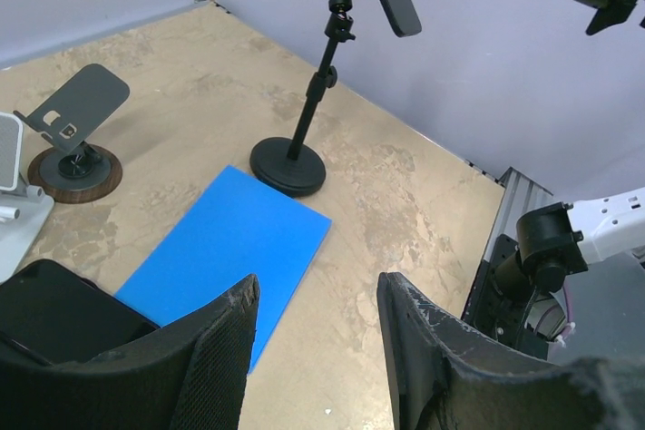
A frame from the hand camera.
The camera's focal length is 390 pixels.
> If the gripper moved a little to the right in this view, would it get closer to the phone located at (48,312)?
no
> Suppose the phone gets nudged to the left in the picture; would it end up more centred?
no
